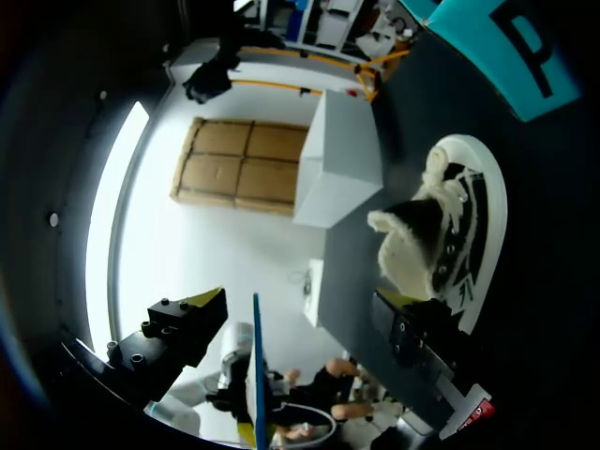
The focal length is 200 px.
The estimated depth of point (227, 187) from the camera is 1.46m.
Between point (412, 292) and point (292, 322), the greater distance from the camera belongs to point (292, 322).
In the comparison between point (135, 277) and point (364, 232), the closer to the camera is point (364, 232).
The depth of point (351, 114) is 0.44m.
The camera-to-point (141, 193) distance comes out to 1.44m.
